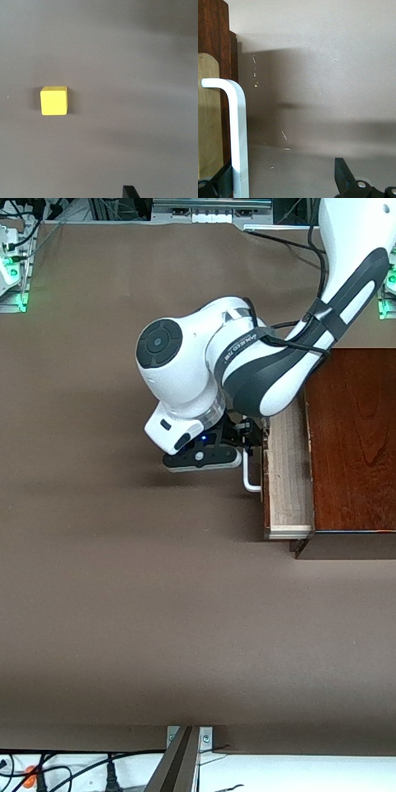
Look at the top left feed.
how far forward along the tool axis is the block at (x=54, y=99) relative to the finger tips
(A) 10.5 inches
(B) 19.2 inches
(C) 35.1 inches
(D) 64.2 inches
(A) 10.5 inches
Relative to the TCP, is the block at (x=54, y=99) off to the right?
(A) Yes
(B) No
(B) No
